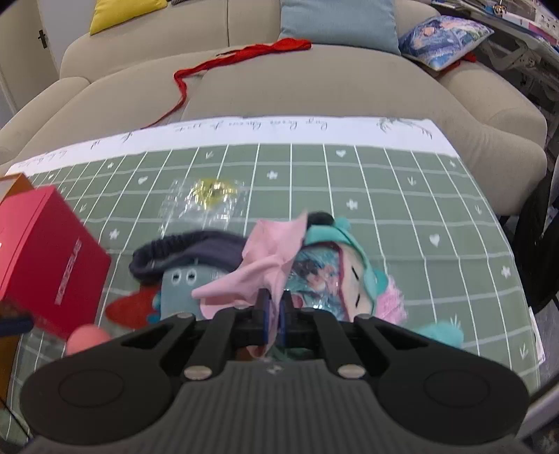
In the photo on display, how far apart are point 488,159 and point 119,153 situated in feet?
2.562

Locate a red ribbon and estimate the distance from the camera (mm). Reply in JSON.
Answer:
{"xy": [244, 57], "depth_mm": 584}

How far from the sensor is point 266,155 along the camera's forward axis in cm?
34.4

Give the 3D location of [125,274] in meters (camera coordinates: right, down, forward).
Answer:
(-0.160, 0.041, 0.241)

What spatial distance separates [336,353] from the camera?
65 mm

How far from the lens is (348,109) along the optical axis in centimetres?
44.2

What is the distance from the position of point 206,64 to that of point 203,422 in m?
0.756

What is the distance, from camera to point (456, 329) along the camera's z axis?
17.3cm

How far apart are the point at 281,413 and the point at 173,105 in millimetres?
612

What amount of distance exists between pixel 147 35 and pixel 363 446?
4.215 ft

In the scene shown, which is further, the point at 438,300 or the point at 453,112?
the point at 453,112

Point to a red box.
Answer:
(44,258)

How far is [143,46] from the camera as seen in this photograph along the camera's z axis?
793mm

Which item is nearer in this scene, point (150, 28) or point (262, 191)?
point (262, 191)

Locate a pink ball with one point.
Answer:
(87, 341)

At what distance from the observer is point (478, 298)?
8.07 inches

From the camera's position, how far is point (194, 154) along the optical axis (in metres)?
0.356

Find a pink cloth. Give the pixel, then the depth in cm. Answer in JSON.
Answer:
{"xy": [266, 265], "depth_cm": 13.6}

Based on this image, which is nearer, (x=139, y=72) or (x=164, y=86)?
(x=164, y=86)

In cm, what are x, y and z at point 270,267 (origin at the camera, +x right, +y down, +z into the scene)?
(-0.4, 1.6, 13.6)

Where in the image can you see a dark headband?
(181, 251)

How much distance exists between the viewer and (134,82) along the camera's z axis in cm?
62.8

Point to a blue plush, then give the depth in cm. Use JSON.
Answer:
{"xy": [177, 290], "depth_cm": 18.7}
